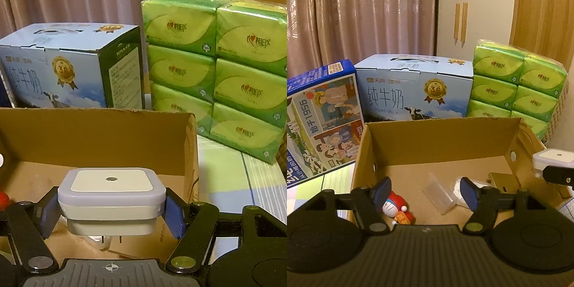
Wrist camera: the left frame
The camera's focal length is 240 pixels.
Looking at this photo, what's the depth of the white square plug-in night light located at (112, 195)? About 0.113 m.
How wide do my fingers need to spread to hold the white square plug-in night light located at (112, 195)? About 0.051 m.
